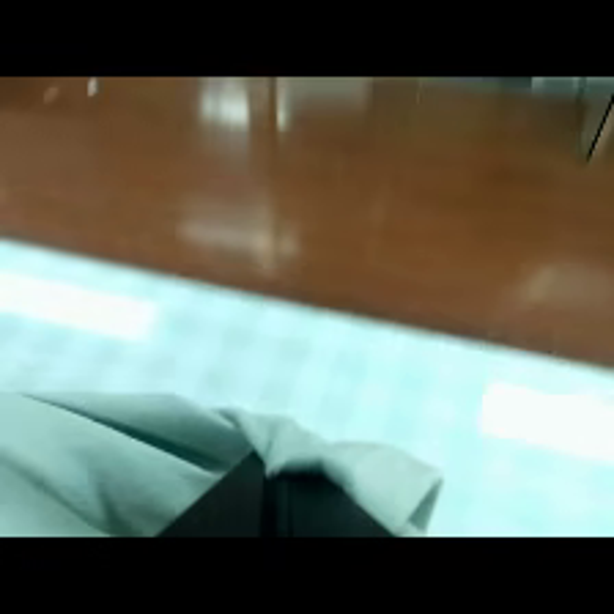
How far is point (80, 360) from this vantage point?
2.682 feet

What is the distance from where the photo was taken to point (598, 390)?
2.514 feet

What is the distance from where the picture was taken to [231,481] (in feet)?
0.539

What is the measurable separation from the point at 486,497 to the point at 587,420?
16.8 centimetres

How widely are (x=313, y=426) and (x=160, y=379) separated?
0.204m

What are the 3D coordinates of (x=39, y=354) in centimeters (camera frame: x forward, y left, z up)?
(82.3, 29.7, -1.8)

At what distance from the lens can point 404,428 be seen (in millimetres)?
740

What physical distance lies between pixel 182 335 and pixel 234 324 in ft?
0.233

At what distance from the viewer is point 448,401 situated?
760 millimetres

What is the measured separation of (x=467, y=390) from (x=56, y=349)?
529mm

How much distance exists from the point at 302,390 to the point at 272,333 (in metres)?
0.098

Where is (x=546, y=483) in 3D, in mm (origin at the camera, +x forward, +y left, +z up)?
(693, -308, -157)

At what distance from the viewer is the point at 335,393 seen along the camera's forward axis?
0.774 meters

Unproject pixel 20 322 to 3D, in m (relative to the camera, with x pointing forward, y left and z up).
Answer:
(0.858, 0.336, 0.026)

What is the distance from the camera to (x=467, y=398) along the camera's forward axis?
0.762 meters

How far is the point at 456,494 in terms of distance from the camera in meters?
0.689

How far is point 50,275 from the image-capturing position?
0.910 meters

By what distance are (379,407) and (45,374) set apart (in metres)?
0.424
